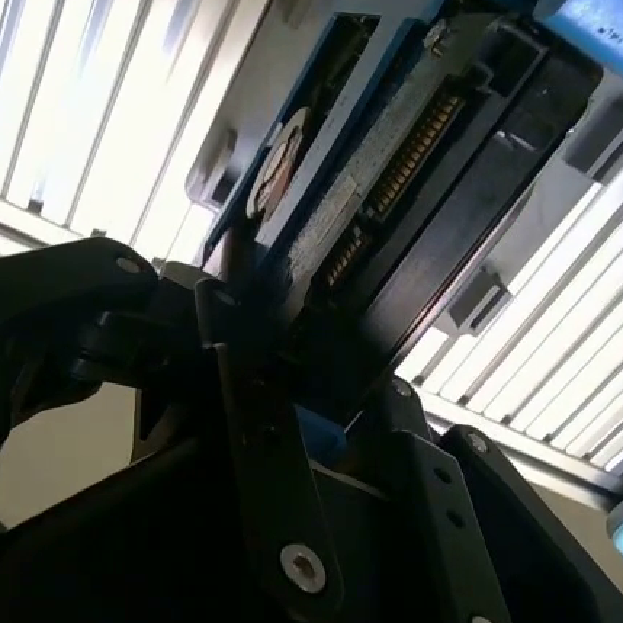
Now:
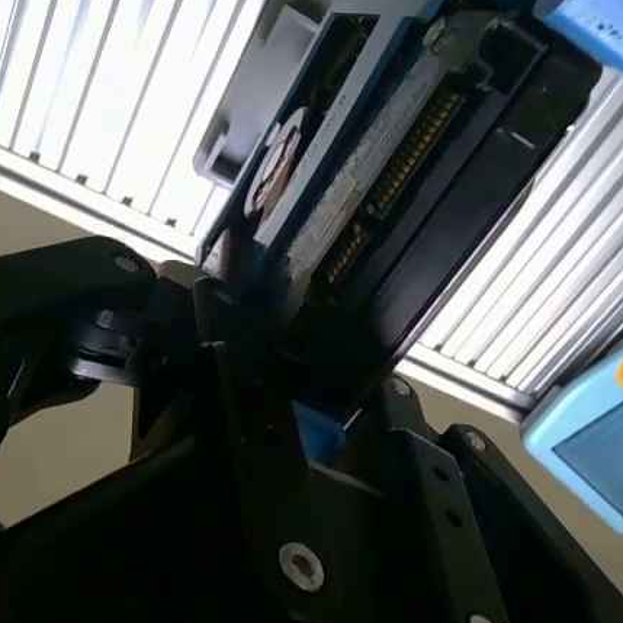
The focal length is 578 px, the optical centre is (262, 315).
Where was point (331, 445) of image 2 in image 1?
moved
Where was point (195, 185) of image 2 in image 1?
[189, 217]
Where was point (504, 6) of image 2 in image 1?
on the gripper
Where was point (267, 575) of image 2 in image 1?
on the gripper
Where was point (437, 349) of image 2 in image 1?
[504, 422]
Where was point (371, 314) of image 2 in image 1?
moved
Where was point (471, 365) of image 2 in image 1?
[547, 441]
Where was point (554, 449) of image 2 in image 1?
out of view
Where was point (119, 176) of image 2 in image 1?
[86, 205]
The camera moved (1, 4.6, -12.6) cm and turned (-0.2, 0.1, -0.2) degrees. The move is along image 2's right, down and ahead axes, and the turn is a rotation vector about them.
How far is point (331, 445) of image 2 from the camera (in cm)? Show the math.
Match in image 1: it moved, so can't triangulate
Estimated depth ≈ 11.8 cm
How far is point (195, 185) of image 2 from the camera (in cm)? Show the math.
Match in image 1: (189, 217)
Lens distortion: small
With the camera's turn undone = (189, 217) rotated by (0.2, -0.1, 0.2) degrees = (188, 215)
Disparity in y = 215 - 185 = 30 px
Pixels from centre = 215 - 315 = -100 px
Depth = (focal length · move down - pixels from centre · move ahead) / disparity = (578 · 4.6 - (-100) · (-12.6)) / 30 = (2658.8 - 1260) / 30 = 1398.8 / 30 = 46.6 cm
